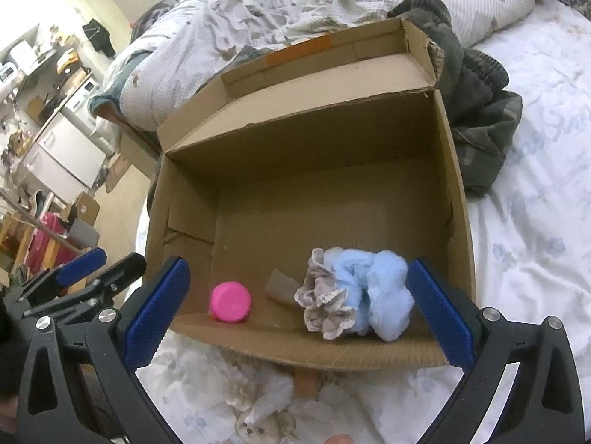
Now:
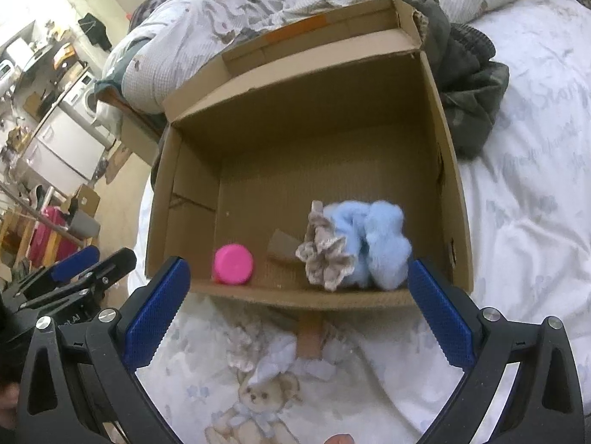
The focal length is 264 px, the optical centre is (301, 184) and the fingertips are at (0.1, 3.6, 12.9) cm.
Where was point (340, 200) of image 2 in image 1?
[342, 246]
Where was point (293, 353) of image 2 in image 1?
[290, 395]
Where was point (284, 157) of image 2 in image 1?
[285, 192]
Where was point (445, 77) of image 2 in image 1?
[457, 109]
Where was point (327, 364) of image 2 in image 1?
[324, 405]
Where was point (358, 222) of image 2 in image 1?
[360, 274]
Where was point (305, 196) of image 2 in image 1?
[306, 235]
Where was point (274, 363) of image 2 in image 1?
[271, 403]
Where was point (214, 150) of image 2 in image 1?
[211, 178]
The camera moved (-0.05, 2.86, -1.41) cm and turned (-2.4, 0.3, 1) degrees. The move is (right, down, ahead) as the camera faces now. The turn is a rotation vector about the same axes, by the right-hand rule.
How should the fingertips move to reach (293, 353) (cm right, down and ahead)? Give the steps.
Same point in image 1: (290, 395)
Lens distortion: too large to triangulate
Depth by eye ≈ 20.4 cm
Right of the camera ≈ -0.7 cm
Down from the camera ≈ 15.3 cm
From the fingertips = (right, down, depth) - fingertips = (-0.7, 15.3, 20.4) - (0.1, 3.6, 12.9) = (-0.8, 11.7, 7.5) cm
If I closed now, would that point be between the fingertips? no
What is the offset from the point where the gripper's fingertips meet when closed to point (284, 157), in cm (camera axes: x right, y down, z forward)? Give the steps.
Same point in image 1: (285, 192)
Lens distortion: small
Without the rotation = (285, 192) rotated by (2.4, -0.3, -1) degrees = (284, 181)
Shift in y = 181 - 157 = 24 px
Pixels from centre = 181 - 184 = -3 px
Depth = (focal length × move down - pixels from centre × move ahead) / shift = (264 × 2.86 - (-3) × (-1.41)) / 24 = (755.04 - 4.23) / 24 = 750.81 / 24 = 31.3 cm
Right of the camera = (x - centre x) × depth / focal length = (284 - 301) × 31.3 / 264 = -2.0 cm
Down from the camera = (y - centre y) × depth / focal length = (157 - 184) × 31.3 / 264 = -3.2 cm
From the fingertips = (right, down, depth) - fingertips = (-2.0, -3.2, 31.3) - (0.1, 3.6, 12.9) = (-2.1, -6.8, 18.4) cm
If I closed now, would that point be between the fingertips? no
